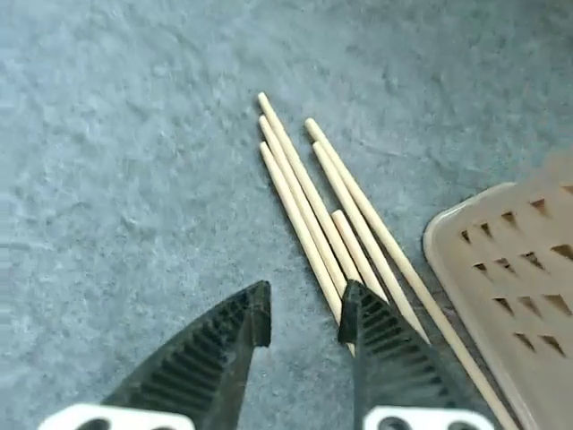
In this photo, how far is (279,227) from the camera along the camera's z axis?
19.7 centimetres

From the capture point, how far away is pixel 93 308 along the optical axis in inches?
6.94

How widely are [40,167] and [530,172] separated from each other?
251mm

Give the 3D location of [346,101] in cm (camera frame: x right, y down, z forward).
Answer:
(2.7, -6.2, 22.2)

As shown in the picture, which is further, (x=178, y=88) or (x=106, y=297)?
(x=178, y=88)

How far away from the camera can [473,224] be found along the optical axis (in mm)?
166

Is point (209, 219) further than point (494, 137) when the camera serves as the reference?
No

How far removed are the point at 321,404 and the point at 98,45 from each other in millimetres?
210

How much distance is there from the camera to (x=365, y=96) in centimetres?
22.4

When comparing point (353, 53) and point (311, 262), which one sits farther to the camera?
point (353, 53)

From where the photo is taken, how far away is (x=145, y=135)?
201 mm

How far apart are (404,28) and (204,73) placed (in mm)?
121

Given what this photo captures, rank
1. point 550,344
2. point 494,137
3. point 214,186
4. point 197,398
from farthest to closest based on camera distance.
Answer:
point 494,137
point 214,186
point 550,344
point 197,398

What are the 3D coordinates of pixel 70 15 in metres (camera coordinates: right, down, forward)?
(-0.121, -0.107, 0.216)

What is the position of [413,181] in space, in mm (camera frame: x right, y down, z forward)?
(61, -18, 214)

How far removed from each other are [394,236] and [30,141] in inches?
7.17

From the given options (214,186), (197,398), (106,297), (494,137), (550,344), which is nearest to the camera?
(197,398)

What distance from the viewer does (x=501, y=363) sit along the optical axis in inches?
7.32

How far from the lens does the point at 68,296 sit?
0.176 m

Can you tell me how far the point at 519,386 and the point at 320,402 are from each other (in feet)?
0.292

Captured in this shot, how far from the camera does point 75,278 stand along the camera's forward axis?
179 mm

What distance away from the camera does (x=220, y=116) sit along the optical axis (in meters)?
0.209

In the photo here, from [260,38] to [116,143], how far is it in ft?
0.318
